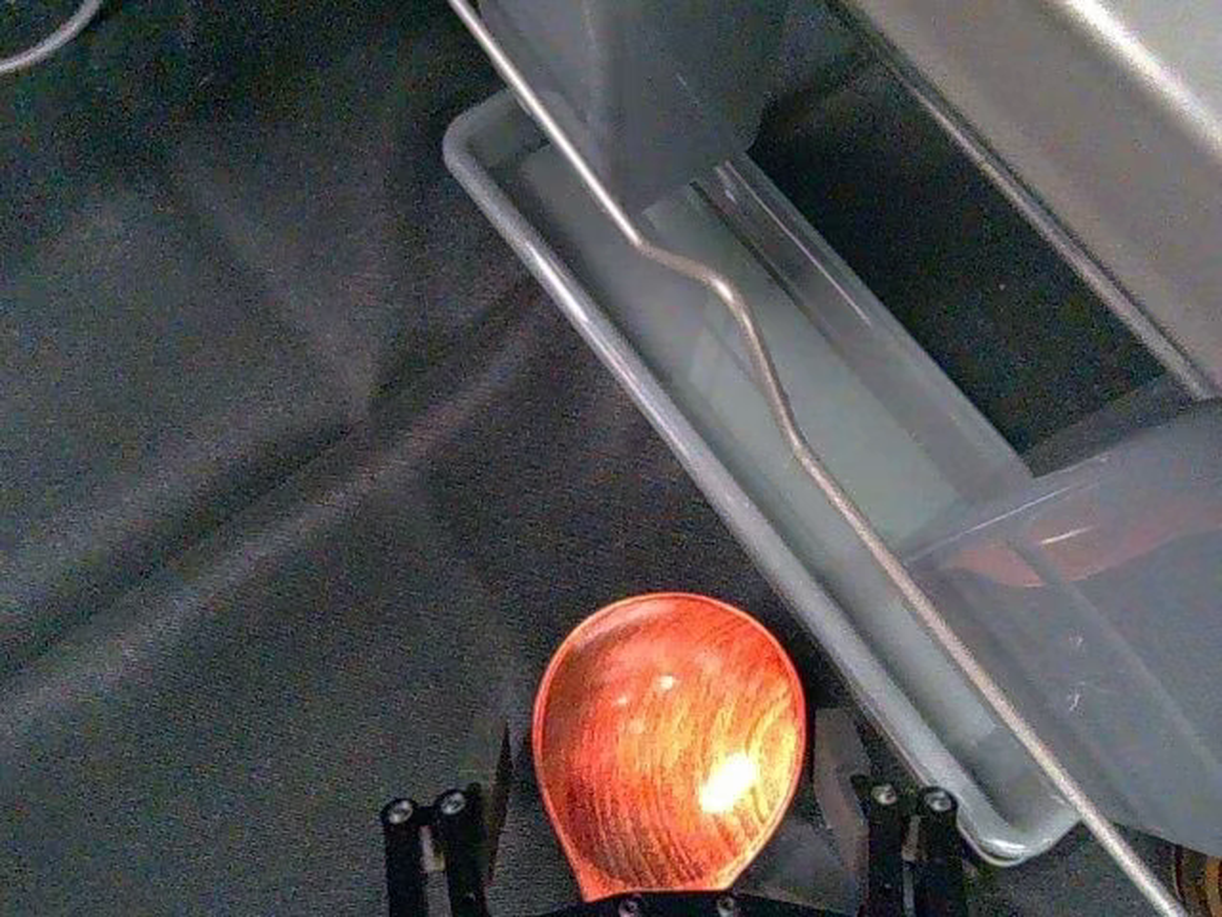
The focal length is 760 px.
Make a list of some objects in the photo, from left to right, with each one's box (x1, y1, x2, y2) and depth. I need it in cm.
1. gray plastic tray: [445, 94, 1075, 864], 20.3 cm
2. gray plastic container: [479, 0, 789, 210], 14.0 cm
3. gray plastic container: [909, 401, 1222, 856], 9.6 cm

